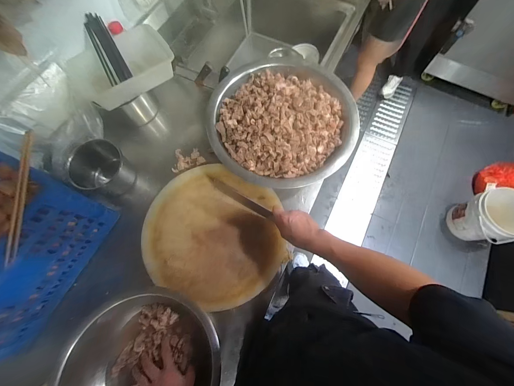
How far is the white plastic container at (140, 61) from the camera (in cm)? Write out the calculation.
Edges: (73, 93), (167, 42)
Actual span ≈ 33.2 cm
Span in pixels = √((167 - 73)² + (93 - 42)²) = 107 px
Focal length ≈ 230 px
Depth = focal length × actual span / span in pixels = 230 × 33.2 / 107 = 71.4 cm
